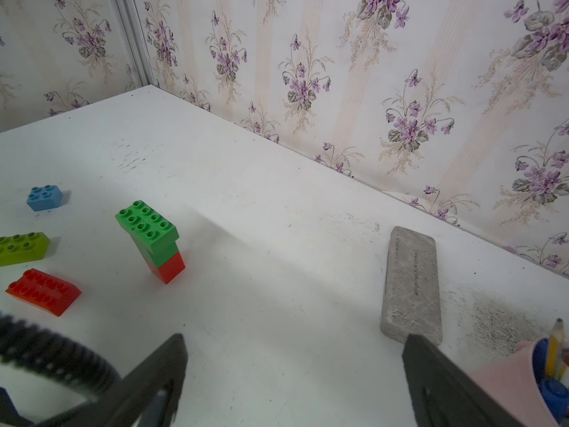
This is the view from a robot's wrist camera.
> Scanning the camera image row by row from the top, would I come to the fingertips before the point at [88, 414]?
Yes.
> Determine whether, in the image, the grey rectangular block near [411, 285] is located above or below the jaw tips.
Above.
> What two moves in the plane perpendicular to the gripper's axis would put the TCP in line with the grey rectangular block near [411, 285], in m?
Right 0.159 metres; down 0.138 metres.
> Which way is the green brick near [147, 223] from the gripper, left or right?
Left.
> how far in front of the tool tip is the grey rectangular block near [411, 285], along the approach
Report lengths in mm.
186 millimetres.
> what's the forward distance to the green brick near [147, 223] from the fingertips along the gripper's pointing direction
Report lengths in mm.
171 millimetres.
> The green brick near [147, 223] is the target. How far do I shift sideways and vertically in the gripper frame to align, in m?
Left 0.164 metres; down 0.043 metres.
